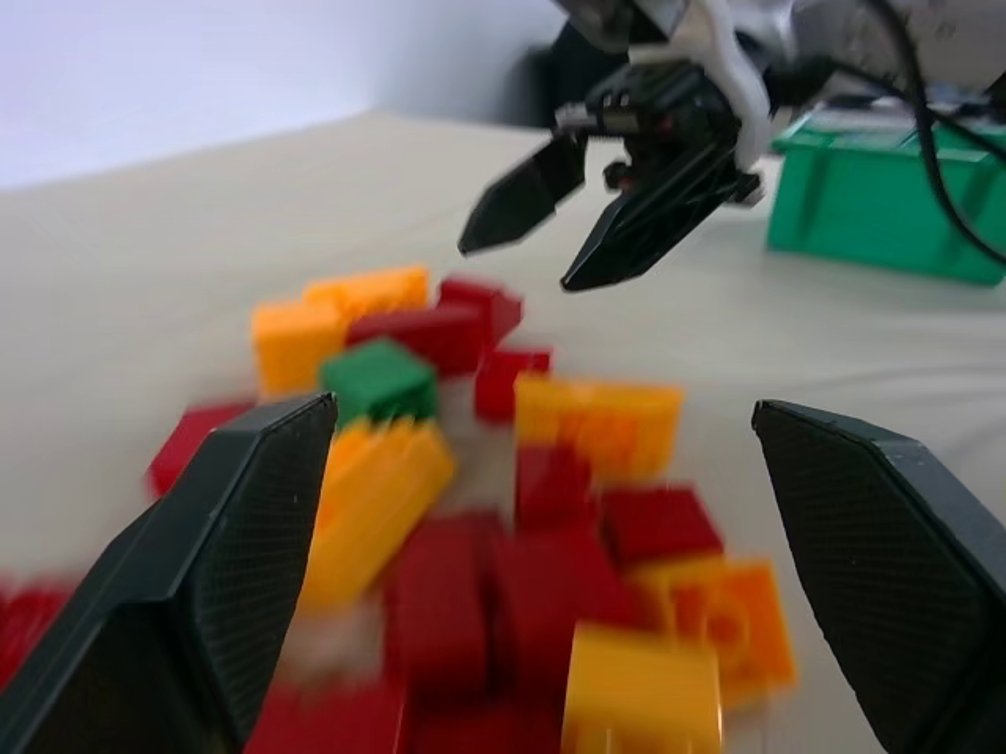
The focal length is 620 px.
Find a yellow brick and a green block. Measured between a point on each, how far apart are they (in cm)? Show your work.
Yellow brick: pixel (640, 695), depth ≈ 12.2 cm
Green block: pixel (379, 380), depth ≈ 23.2 cm
Difference in the image plane ≈ 9.6 cm
Depth difference = 23.2 - 12.2 = 11.0 cm
Distance = √(difference in the image plane² + depth difference²) = √(9.6² + 11.0²) = 14.6 cm
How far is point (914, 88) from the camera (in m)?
0.248
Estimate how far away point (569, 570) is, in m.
0.153
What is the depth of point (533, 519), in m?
0.175
